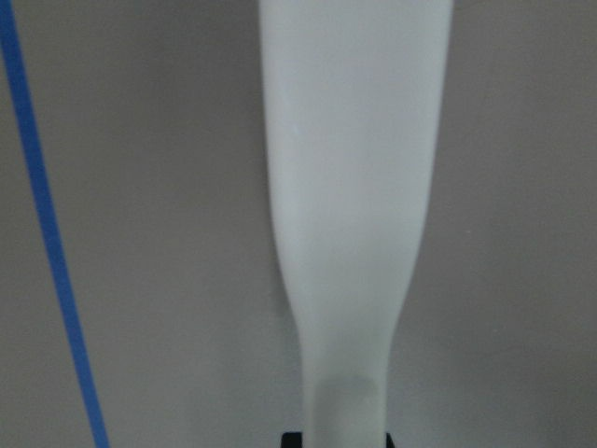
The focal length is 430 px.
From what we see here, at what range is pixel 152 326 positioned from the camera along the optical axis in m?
0.267

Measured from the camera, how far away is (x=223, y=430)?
0.298 metres

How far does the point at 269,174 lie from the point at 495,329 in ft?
0.550

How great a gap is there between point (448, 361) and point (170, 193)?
7.81 inches

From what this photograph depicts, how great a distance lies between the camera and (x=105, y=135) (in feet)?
0.731

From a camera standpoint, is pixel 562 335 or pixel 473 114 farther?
pixel 562 335

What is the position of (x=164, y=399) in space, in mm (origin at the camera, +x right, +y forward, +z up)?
(-90, 288, -118)

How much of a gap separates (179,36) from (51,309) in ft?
0.589

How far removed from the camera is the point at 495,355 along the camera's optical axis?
271 millimetres

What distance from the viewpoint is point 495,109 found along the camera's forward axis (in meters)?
0.215

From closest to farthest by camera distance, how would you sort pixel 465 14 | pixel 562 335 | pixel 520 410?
1. pixel 465 14
2. pixel 562 335
3. pixel 520 410

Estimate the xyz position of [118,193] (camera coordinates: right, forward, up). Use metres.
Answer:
(-0.098, 0.235, 0.016)

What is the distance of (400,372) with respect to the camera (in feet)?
0.910

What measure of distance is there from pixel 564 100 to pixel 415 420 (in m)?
0.216

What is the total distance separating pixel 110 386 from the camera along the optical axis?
0.285 metres

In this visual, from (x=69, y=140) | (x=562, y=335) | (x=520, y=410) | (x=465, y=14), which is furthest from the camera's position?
(x=520, y=410)

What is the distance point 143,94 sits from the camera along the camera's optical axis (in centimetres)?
21.5

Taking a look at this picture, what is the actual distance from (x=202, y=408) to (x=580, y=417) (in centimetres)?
25.5

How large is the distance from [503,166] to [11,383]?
1.091 ft

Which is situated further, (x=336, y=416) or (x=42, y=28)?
(x=336, y=416)

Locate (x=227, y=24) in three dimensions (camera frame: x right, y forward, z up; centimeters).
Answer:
(-3.4, 20.2, 9.3)

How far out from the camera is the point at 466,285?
0.830 ft

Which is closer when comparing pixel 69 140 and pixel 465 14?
pixel 465 14
